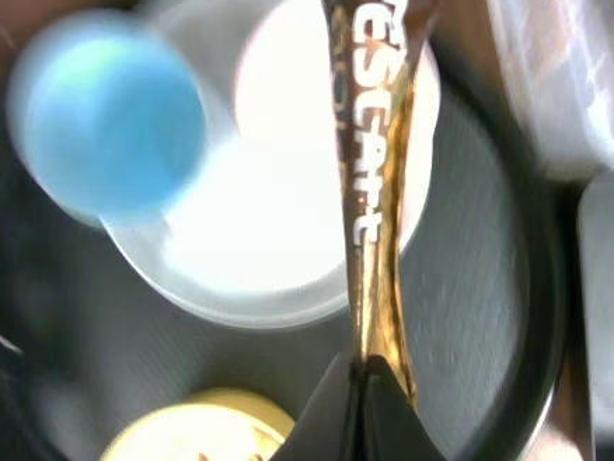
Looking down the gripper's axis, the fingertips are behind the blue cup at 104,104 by 4.5 inches.
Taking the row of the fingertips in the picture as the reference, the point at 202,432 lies below it.
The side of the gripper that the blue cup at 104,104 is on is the left.
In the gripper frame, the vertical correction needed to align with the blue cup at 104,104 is 1.3 inches up.
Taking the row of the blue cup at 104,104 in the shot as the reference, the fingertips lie below it.
